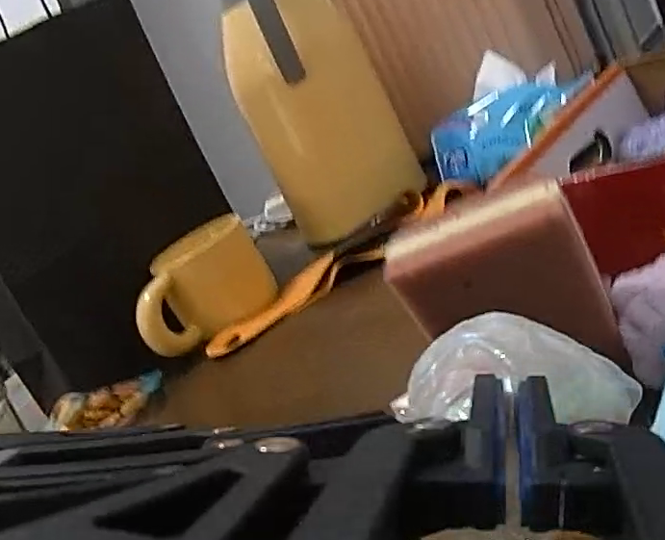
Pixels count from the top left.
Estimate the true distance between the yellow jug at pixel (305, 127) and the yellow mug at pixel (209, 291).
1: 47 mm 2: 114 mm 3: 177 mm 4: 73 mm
3
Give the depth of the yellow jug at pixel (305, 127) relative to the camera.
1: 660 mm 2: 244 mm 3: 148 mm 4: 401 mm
1
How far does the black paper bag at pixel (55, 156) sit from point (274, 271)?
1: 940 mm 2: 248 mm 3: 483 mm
2
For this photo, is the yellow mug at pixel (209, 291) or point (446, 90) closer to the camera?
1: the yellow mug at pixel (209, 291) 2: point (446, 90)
1
